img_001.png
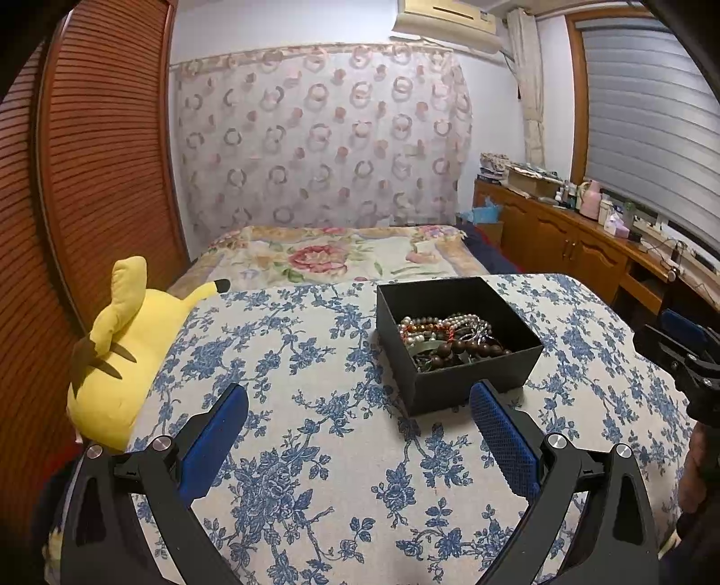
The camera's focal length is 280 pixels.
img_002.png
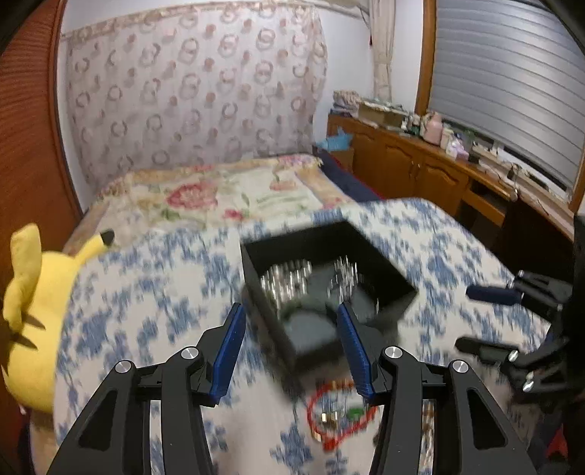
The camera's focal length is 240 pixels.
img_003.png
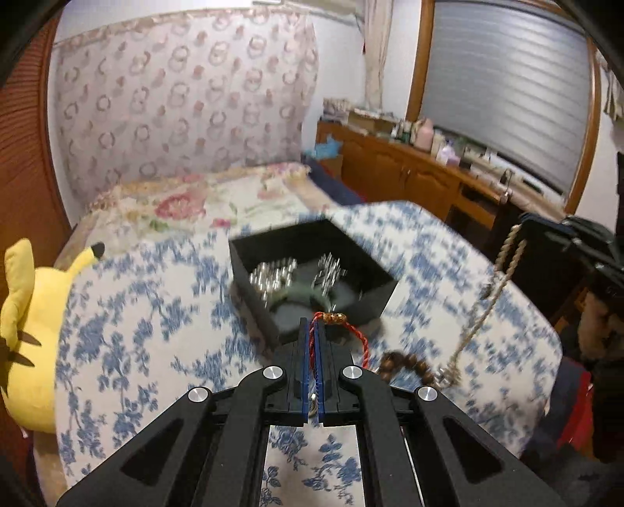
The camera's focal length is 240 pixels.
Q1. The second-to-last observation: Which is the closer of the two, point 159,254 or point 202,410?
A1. Point 202,410

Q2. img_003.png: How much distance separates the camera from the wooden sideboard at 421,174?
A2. 1323 mm

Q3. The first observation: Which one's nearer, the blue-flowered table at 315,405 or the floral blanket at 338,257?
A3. The blue-flowered table

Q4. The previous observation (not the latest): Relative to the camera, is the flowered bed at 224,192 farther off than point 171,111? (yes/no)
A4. No

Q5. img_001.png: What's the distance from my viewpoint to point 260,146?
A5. 1684 mm

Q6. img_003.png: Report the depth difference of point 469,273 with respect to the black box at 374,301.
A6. 122 mm

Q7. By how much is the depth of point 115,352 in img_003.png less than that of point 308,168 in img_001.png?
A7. 1671 mm

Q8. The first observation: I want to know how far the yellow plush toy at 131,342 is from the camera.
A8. 411 mm

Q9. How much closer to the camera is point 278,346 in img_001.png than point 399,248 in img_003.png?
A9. 72 mm

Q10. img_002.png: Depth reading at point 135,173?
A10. 1095 mm

